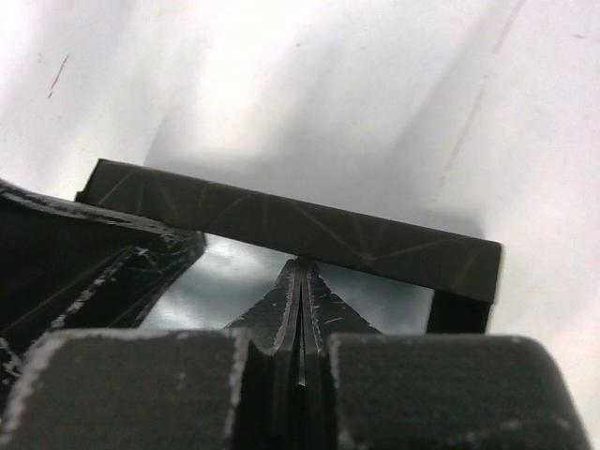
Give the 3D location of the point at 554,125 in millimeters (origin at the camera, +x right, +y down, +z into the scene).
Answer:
(87, -35, 125)

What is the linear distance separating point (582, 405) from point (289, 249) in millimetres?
112

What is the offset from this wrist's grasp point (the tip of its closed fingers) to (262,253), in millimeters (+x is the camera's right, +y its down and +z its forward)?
(-17, -6, 9)

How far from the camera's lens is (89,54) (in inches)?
7.51

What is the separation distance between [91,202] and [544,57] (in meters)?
0.18

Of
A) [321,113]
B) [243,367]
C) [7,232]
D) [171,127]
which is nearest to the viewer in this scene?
[243,367]

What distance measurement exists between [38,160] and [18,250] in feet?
0.43

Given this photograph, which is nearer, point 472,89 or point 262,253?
point 472,89

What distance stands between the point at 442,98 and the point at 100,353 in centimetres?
13.9

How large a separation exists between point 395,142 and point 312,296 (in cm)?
7.4

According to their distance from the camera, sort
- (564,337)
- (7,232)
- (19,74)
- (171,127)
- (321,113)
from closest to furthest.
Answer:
(7,232) → (564,337) → (321,113) → (171,127) → (19,74)

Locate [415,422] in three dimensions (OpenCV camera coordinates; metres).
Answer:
(0.009, 0.016, 0.030)

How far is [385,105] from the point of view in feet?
0.47

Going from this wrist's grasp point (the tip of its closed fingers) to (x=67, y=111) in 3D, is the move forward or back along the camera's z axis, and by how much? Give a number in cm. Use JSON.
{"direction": "forward", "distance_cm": 4.6}

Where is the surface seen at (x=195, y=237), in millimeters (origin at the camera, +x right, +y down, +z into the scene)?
(-46, 4, 153)

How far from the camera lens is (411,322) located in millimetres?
137

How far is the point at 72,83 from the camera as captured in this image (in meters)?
0.19

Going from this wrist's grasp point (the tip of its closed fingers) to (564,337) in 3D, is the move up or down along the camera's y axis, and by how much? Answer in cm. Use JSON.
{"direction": "down", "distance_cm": 2.1}

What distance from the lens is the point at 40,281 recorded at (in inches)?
4.00

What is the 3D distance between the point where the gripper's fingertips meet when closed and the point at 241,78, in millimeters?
89

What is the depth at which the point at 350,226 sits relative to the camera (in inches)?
4.84

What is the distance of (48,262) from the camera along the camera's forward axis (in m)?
0.10

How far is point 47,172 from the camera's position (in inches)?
7.84

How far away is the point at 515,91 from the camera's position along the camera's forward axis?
12.9 centimetres

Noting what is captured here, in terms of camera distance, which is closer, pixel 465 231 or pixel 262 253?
pixel 465 231

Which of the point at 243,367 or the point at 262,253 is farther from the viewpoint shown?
the point at 262,253

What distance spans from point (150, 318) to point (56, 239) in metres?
0.08
